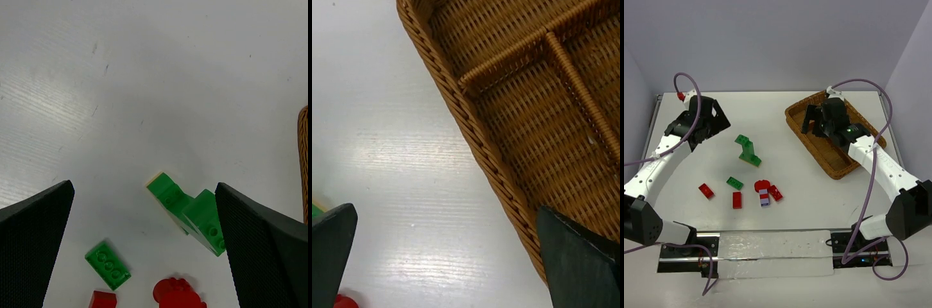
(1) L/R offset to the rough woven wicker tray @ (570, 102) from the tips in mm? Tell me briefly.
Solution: Should be 117 mm to the right.
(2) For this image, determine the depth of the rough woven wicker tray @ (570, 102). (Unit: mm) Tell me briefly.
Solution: I'd say 311 mm.
